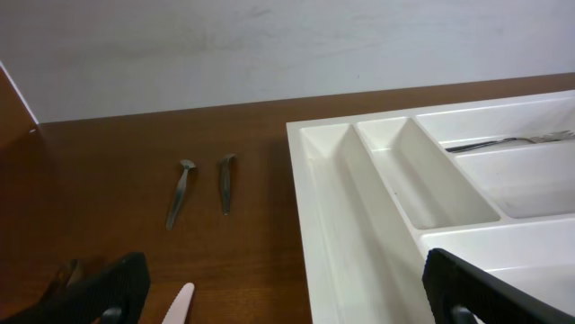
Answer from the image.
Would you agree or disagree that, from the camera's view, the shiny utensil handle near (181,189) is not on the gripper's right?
agree

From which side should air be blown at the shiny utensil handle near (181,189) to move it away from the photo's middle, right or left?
right

